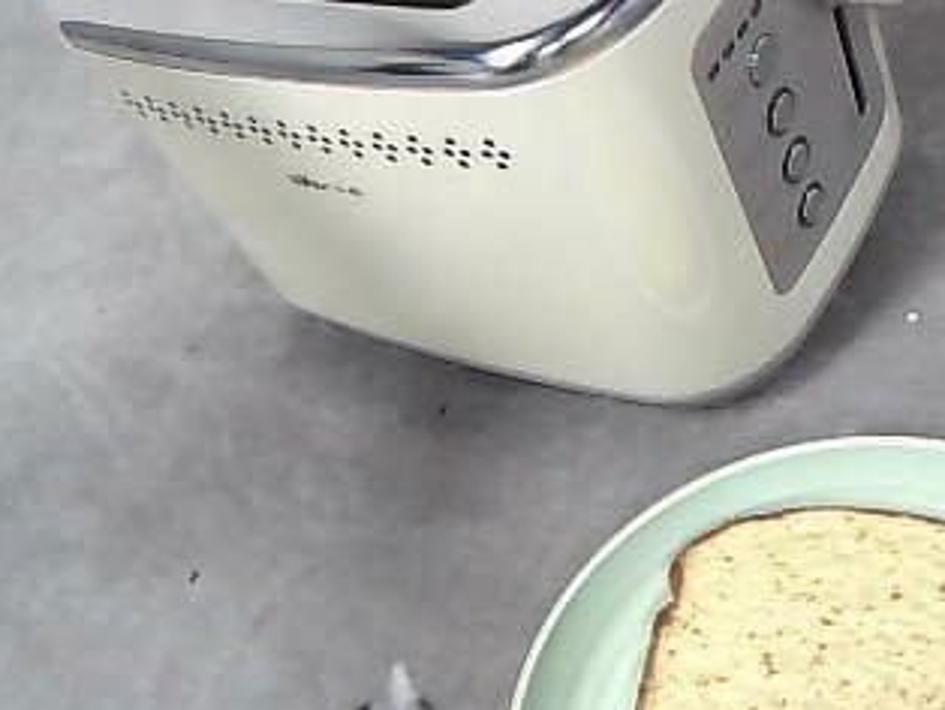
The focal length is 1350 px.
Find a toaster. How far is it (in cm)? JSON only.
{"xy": [543, 112], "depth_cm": 36.3}
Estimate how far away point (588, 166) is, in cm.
37.7
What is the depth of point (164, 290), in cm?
65.6
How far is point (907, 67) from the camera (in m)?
0.532
